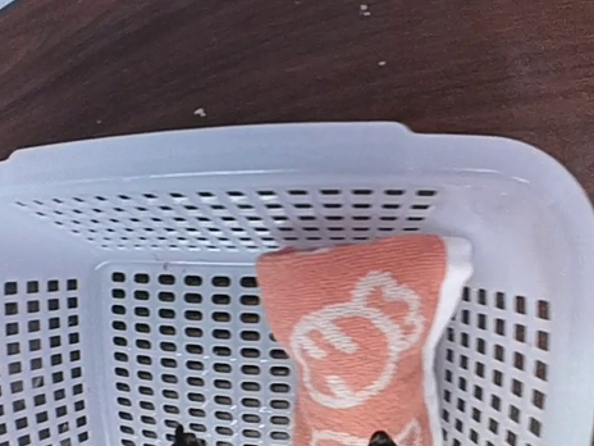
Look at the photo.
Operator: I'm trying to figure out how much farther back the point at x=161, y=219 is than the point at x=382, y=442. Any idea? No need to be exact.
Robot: 9 cm.
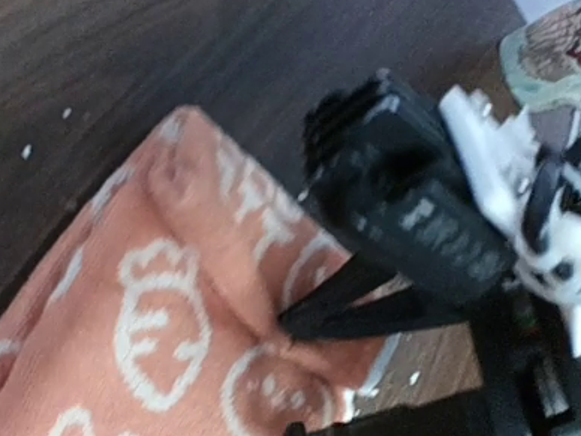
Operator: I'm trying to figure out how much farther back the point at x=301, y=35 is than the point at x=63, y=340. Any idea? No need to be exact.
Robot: 11 cm.
